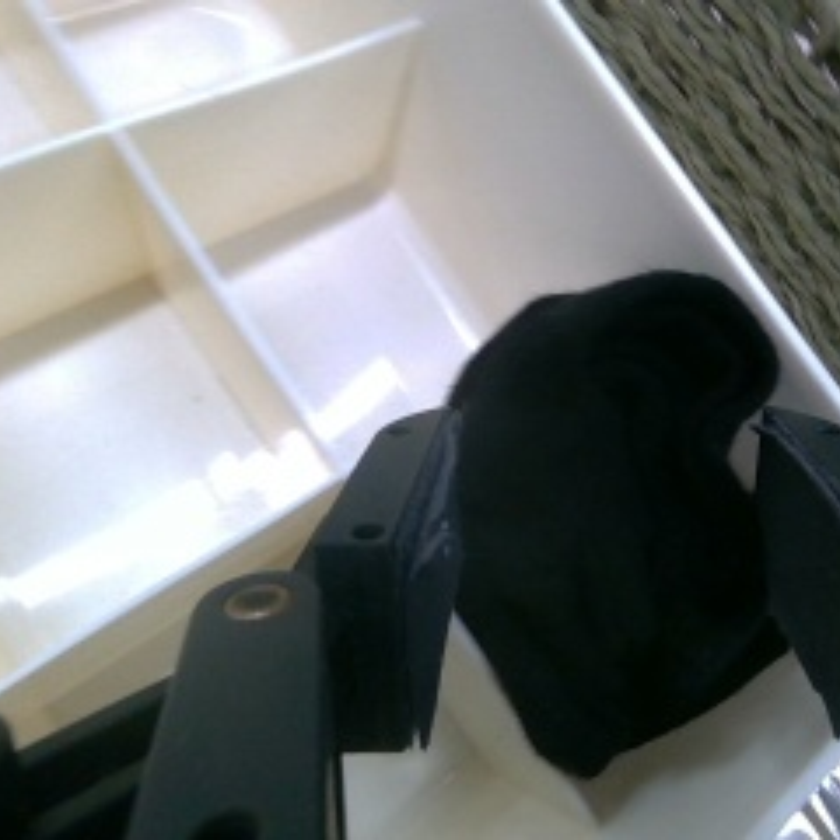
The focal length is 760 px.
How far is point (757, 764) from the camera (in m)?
0.097
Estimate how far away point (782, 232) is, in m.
0.184
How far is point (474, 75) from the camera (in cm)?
13.4
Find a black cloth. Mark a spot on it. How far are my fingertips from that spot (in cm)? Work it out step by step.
Where the fingertips would meet: at (601, 470), depth ≈ 11.4 cm
Black cloth: at (610, 393), depth ≈ 11.2 cm
Forward = object depth - fingertip depth = 11.2 - 11.4 = -0.2 cm
Right of the fingertips ≈ 0.1 cm
Down from the fingertips ≈ -1.1 cm
Distance = √(forward² + right² + down²) = √((-0.2)² + 0.1² + (-1.1)²) = 1.1 cm
